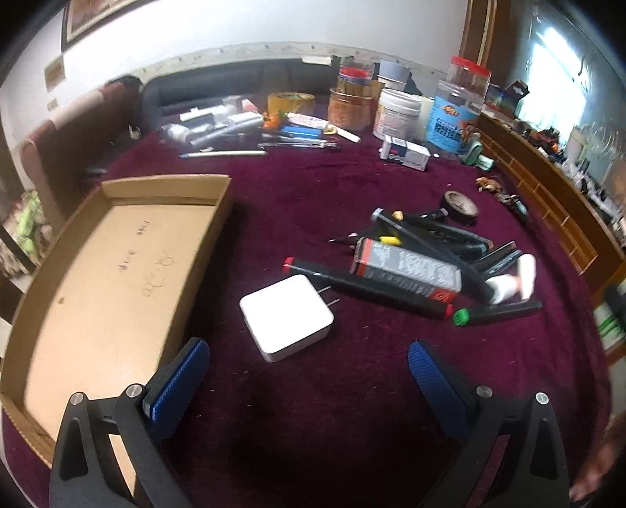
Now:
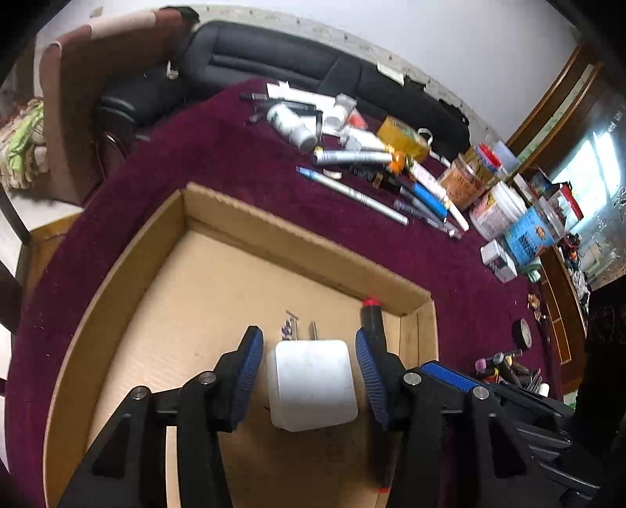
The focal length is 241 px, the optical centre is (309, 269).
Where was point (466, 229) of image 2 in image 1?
[356, 140]
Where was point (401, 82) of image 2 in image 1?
[329, 63]
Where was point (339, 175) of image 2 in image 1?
[212, 147]
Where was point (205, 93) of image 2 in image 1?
hidden
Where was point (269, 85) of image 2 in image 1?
[182, 114]
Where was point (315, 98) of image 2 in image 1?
[214, 108]
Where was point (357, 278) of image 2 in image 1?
[181, 187]
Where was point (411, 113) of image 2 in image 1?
hidden
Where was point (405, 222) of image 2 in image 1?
[263, 152]
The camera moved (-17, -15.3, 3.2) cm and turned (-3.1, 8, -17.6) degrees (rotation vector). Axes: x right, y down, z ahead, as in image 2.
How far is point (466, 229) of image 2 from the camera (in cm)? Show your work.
In image 1: (356, 140)
Lens distortion: too large to triangulate
Depth ≈ 35.1 cm
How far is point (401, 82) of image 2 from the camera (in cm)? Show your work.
In image 1: (329, 63)
Lens distortion: too large to triangulate
Depth ≈ 96.8 cm
